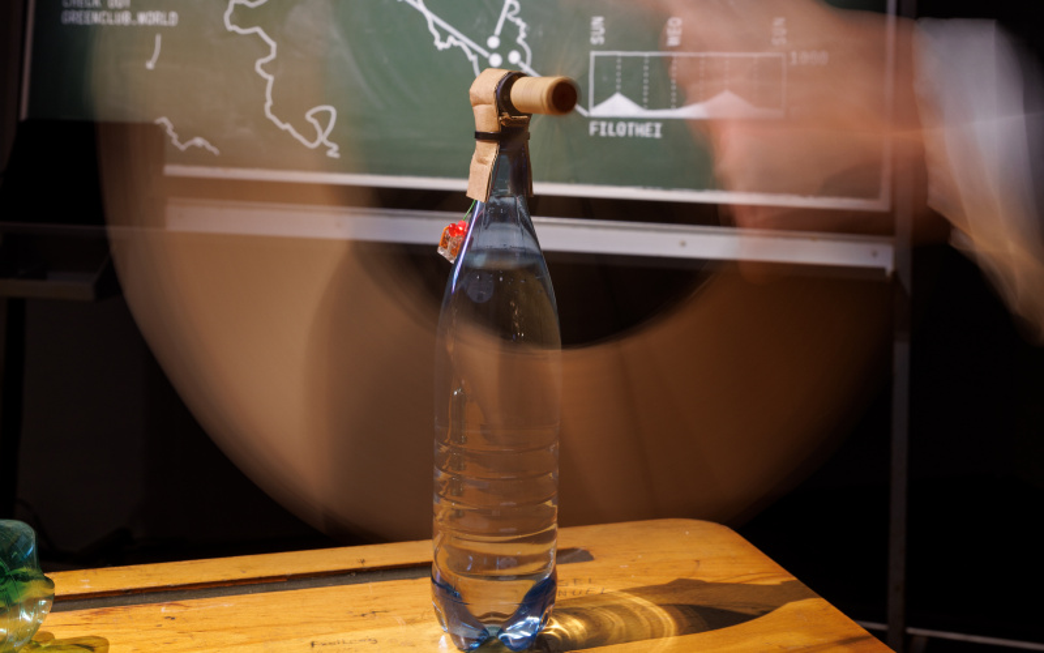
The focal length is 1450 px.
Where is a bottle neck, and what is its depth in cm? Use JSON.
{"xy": [512, 165], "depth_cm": 108.8}
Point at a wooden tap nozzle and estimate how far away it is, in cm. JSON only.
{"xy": [544, 94], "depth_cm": 101.5}
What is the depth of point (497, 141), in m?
1.07
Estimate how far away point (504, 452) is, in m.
1.16
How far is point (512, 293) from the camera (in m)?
1.13
